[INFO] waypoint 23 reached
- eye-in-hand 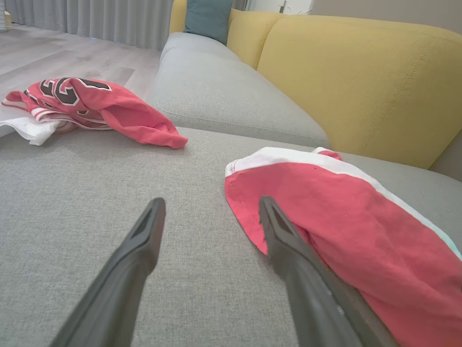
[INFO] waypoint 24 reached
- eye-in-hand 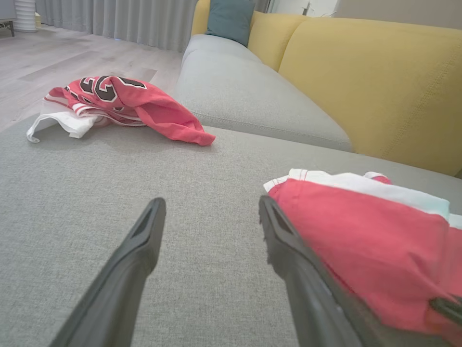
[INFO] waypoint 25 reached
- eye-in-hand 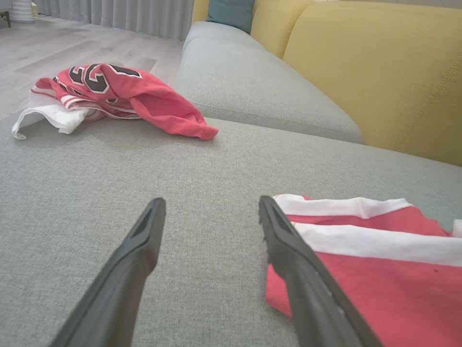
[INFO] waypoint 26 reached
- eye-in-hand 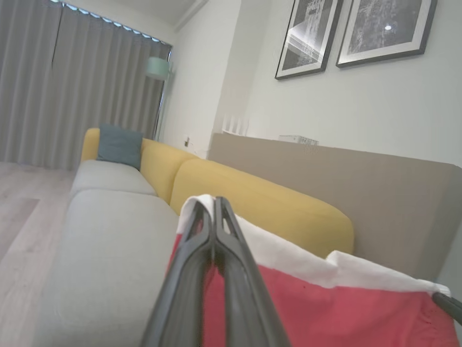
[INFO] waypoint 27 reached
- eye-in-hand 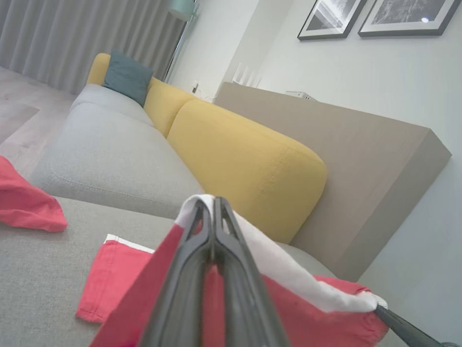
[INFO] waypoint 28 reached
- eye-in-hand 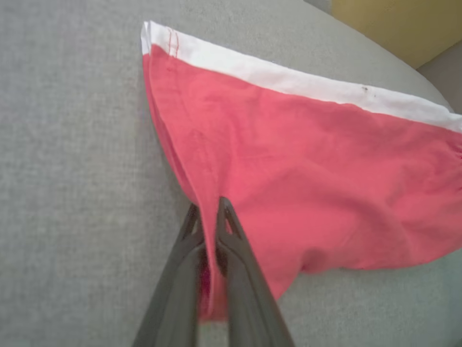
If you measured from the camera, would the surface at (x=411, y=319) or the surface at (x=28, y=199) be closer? the surface at (x=28, y=199)
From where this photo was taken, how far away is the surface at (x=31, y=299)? 0.081 meters
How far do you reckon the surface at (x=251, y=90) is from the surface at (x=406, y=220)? 0.155 meters
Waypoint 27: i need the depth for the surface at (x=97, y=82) 2.428 meters
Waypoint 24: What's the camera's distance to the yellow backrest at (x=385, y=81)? 0.726 meters
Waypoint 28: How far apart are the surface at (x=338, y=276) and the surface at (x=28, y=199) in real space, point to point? 0.188 meters
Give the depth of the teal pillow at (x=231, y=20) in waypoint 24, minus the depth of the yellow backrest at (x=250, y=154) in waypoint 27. 1.583 meters
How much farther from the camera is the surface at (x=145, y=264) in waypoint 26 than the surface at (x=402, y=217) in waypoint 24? 0.497 meters
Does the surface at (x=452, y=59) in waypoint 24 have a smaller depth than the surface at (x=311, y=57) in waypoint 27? yep
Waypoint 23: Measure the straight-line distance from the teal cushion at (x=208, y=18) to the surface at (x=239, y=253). 2.756 meters
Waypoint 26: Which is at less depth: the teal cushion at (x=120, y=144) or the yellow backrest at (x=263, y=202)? the yellow backrest
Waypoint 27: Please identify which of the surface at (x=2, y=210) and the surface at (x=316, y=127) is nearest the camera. the surface at (x=2, y=210)
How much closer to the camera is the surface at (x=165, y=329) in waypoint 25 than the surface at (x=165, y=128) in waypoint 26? 3.040 meters
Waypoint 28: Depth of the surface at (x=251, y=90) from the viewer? 0.162 meters
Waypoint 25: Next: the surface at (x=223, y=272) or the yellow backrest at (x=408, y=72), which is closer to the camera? the surface at (x=223, y=272)
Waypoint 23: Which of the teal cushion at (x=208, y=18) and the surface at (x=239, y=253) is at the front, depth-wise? the surface at (x=239, y=253)
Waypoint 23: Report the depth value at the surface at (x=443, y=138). 0.712 meters
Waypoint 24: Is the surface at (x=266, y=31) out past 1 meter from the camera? yep
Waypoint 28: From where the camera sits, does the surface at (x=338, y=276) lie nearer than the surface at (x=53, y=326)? nope
